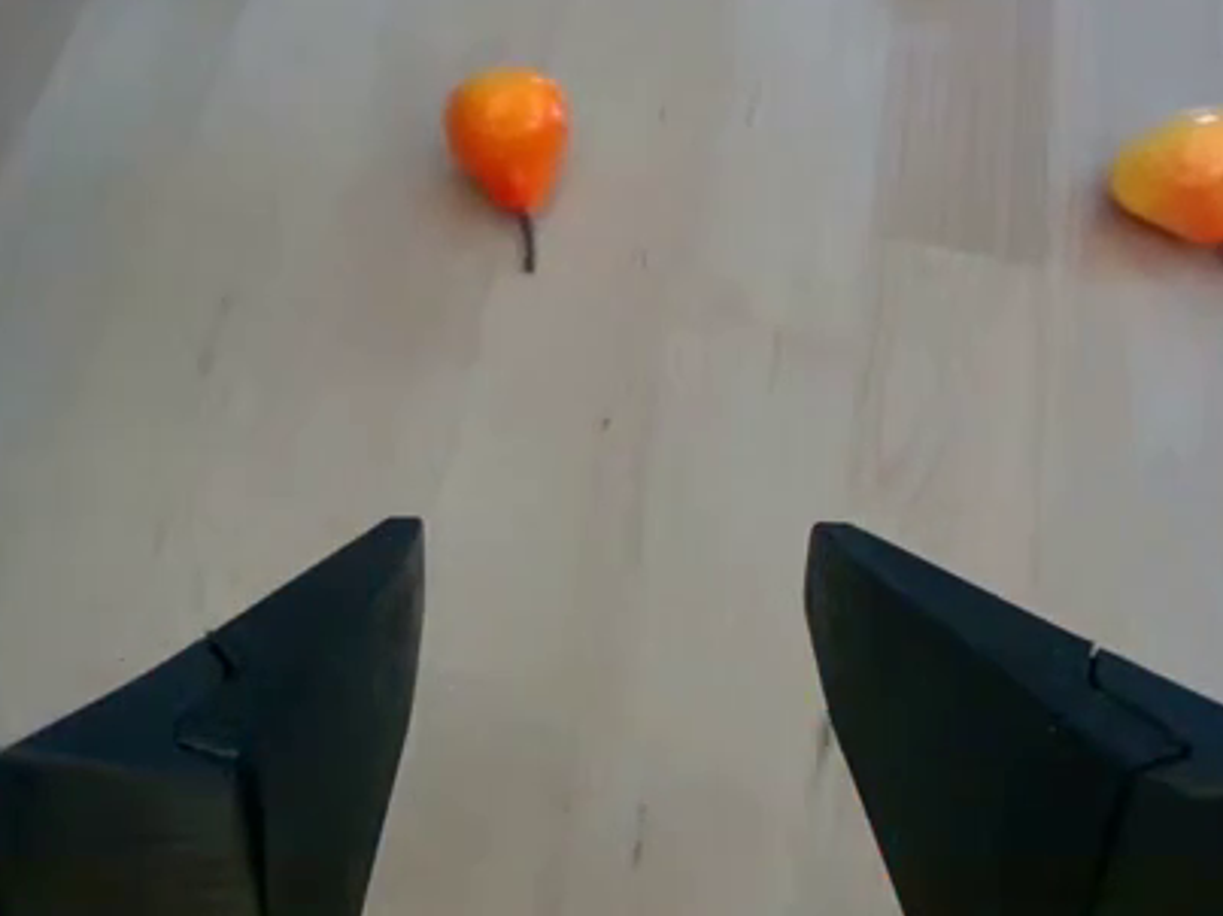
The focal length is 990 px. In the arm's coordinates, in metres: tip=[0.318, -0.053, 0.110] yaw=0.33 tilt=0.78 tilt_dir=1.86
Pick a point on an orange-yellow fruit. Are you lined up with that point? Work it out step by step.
Orange-yellow fruit: at (1185, 168)
Going straight down, the gripper lands at: (548, 701)
Offset right in the image ≈ 0.158 m
Offset up in the image ≈ 0.122 m
Image right, in the arm's axes = (cos(yaw), sin(yaw)) = (cos(0.33), sin(0.33)) = (0.946, 0.324)
Image up, in the arm's axes = (-sin(yaw), cos(yaw)) = (-0.324, 0.946)
Move = offset right · image right + offset up · image up = 0.158 · (0.946, 0.324) + 0.122 · (-0.324, 0.946) = (0.110, 0.167) m
Goal = tip + move = (0.318, -0.053) + (0.110, 0.167) = (0.428, 0.114) m
Distance to move = √(0.110² + 0.167²) = 0.200 m
Lined up (within 0.02 m)? 0.200 ≥ 0.02, so no
